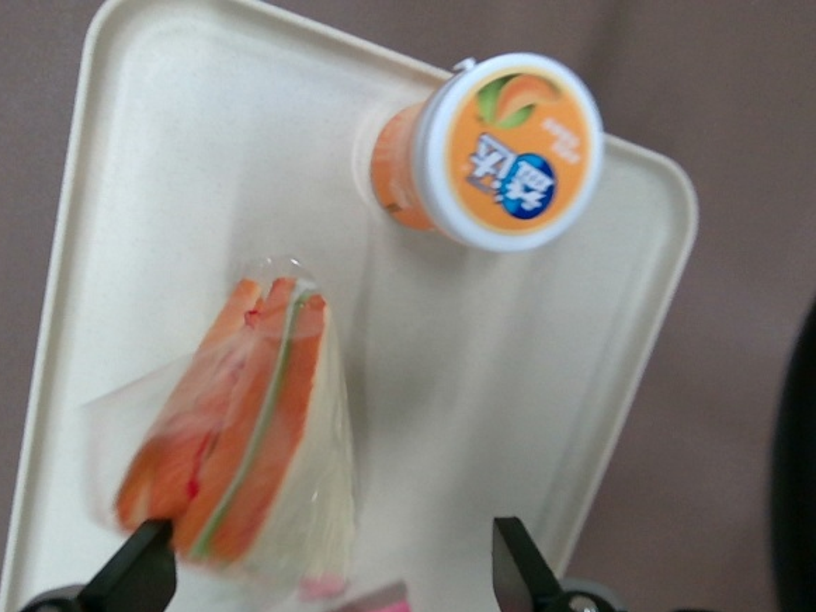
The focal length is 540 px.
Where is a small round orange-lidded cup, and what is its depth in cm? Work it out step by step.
Position in the image: (489, 164)
Edges: (463, 243), (517, 53)
Span in the image = √((517 − 463)² + (243 − 53)²) = 198 px
Real span ≈ 5.3 cm
Distance from the camera = focal length × real span ÷ span in the image = 540 × 5.3 ÷ 198 = 14.5 cm
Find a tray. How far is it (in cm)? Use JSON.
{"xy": [231, 118], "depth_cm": 20.8}
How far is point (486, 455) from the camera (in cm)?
27.3
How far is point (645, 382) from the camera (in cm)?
28.4
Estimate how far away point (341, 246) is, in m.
0.23
